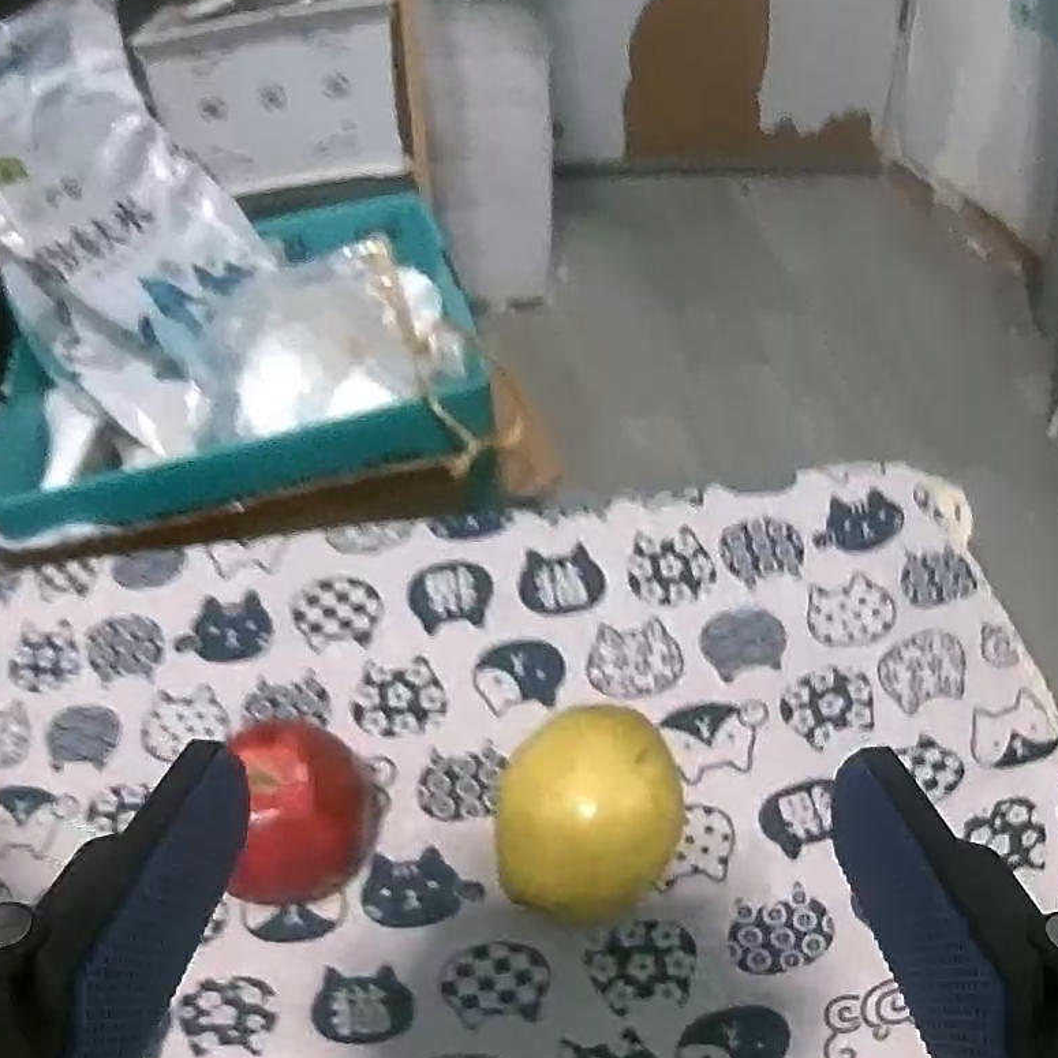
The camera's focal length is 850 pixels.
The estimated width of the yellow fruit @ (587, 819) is 0.065 metres.
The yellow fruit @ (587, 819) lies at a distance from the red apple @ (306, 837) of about 0.099 metres.
